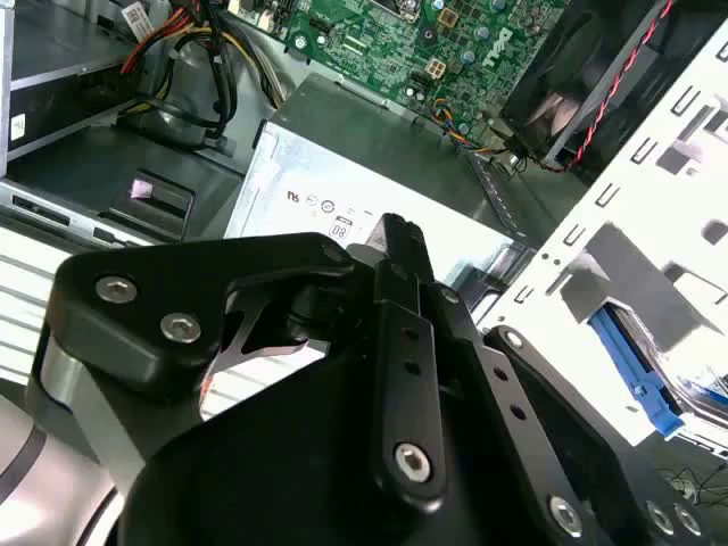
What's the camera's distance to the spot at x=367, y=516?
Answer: Around 61 mm
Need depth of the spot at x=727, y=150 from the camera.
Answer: Around 343 mm
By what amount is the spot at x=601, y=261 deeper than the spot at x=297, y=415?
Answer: Around 306 mm
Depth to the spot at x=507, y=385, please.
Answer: Around 89 mm
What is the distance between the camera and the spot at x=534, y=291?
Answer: Around 222 mm
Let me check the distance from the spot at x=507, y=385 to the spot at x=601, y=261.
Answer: Around 339 mm
